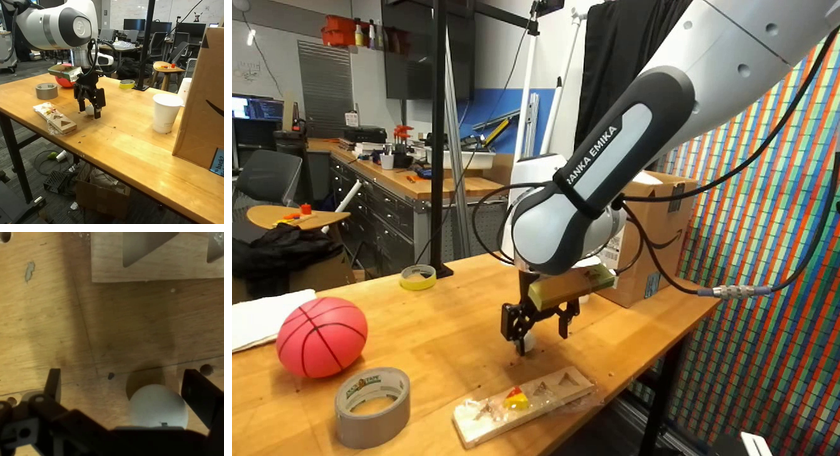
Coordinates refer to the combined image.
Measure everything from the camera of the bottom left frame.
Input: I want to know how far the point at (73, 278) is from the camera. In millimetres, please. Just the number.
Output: 161
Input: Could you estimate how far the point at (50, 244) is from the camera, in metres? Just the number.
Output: 0.154
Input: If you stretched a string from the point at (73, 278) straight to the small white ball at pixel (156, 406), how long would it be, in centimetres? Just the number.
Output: 10.3
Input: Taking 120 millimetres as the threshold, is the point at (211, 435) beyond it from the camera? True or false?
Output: False
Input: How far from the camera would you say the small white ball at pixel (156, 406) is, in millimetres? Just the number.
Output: 151
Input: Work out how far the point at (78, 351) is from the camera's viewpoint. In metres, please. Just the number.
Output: 0.177
